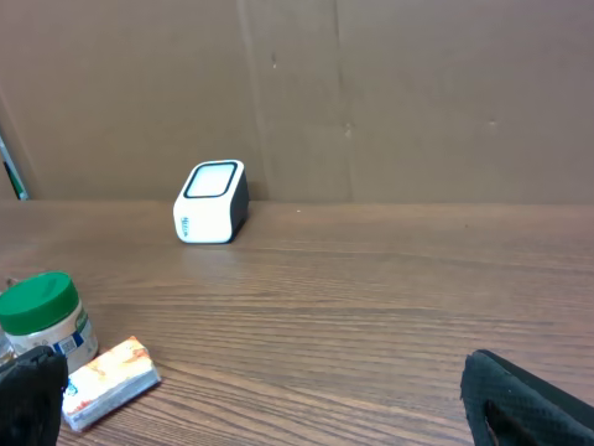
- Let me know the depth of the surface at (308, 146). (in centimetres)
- Roughly 63.7 cm from the viewpoint.
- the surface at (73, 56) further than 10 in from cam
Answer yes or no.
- Yes.
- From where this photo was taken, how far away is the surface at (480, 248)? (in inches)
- That's 18.9 in.
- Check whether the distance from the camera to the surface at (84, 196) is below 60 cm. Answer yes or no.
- No.
